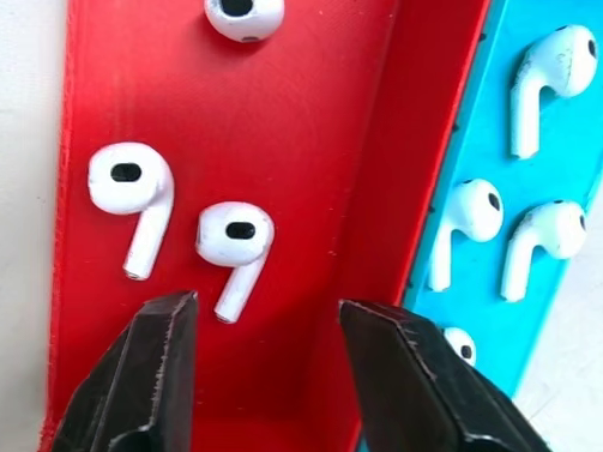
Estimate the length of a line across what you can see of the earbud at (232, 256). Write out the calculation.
Real size ≈ 3.0 cm
Opposite edges: (226, 323), (238, 202)
Size in pixels = sqrt((238 - 226)^2 + (323 - 202)^2) = 122 px
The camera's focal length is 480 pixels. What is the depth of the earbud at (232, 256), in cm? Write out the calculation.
Depth = focal length * real size / size in pixels = 480 * 3.0 / 122 = 11.8 cm
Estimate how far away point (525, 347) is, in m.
0.147
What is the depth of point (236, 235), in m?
0.109
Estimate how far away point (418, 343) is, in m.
0.078
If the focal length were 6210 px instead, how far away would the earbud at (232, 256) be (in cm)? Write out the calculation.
Depth = focal length * real size / size in pixels = 6210 * 3.0 / 122 = 152.7 cm
